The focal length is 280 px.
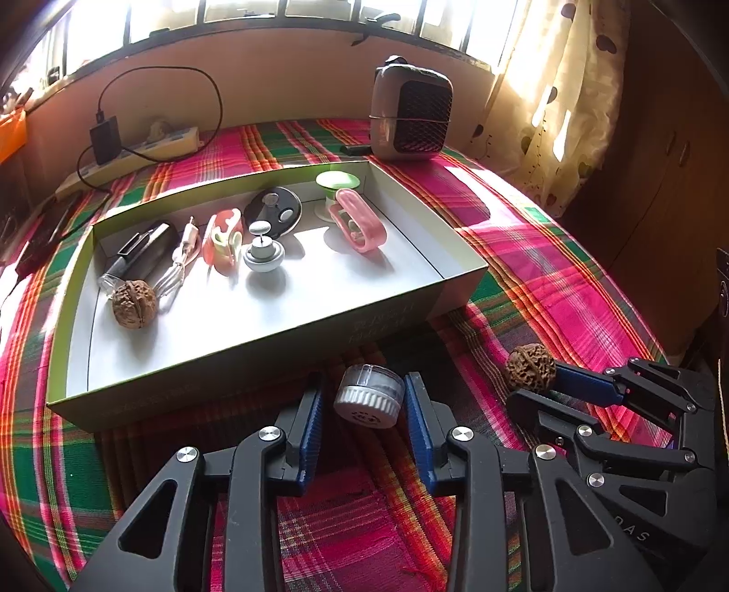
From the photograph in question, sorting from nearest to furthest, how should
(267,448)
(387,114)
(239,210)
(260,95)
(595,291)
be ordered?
1. (267,448)
2. (239,210)
3. (595,291)
4. (387,114)
5. (260,95)

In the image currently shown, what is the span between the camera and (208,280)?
15.7 cm

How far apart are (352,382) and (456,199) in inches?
10.10

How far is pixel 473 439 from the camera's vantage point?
0.075 metres

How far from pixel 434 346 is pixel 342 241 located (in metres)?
0.100

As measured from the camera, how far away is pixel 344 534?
8.7 cm

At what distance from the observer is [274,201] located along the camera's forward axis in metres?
0.176

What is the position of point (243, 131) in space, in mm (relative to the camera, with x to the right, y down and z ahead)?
(-204, -299, 369)

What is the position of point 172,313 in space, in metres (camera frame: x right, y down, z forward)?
(-0.113, 0.002, 0.137)

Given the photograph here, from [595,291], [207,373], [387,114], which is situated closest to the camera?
[207,373]

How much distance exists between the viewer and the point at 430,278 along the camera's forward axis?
18.7 cm

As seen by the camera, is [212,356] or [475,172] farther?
[475,172]

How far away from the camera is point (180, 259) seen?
0.499 feet

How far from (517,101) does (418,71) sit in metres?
0.478

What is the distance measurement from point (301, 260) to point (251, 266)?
3.5 cm

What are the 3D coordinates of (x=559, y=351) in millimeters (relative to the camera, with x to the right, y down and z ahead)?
(141, 30, 166)

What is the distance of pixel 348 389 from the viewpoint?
10.9 cm

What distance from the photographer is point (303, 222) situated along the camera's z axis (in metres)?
0.206

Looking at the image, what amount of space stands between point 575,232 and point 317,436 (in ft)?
3.040

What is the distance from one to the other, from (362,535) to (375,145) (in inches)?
14.55

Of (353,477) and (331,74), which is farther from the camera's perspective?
(331,74)

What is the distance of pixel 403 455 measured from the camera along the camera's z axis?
114 millimetres

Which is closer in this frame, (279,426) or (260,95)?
(279,426)
